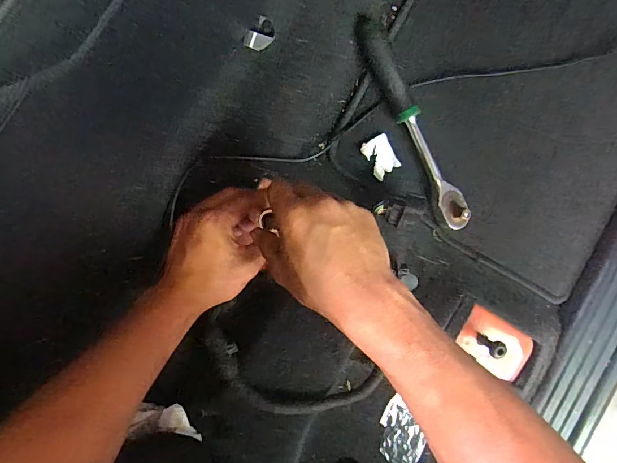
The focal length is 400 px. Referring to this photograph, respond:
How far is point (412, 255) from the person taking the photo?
0.474m

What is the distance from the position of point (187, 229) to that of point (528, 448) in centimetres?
31.2

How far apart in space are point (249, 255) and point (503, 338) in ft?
1.079

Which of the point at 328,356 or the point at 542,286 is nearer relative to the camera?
the point at 328,356

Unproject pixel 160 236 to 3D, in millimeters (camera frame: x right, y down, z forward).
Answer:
(-140, 4, 377)

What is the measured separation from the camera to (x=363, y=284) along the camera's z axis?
0.953 ft

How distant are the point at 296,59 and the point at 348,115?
0.316 ft

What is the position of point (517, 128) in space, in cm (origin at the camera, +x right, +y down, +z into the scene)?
(27.8, -13.8, 53.5)

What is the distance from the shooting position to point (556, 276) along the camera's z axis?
0.529 metres

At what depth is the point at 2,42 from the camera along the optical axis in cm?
15.1

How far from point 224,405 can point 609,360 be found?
0.498 m

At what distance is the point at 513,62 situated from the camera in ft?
1.730

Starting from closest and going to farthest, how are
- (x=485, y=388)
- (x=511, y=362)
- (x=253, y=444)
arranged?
(x=485, y=388) → (x=253, y=444) → (x=511, y=362)

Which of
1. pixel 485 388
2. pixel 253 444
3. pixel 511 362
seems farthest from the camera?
pixel 511 362

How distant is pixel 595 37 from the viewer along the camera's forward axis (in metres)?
0.520

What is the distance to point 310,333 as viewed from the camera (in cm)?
44.2

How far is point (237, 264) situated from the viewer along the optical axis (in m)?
0.372

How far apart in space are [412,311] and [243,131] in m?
0.241

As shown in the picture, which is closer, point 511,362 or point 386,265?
point 386,265

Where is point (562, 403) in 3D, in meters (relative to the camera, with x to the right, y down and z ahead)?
(0.332, 0.225, 0.524)

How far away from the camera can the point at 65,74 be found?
18.7 cm

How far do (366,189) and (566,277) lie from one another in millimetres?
300

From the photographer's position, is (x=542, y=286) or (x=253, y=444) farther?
(x=542, y=286)
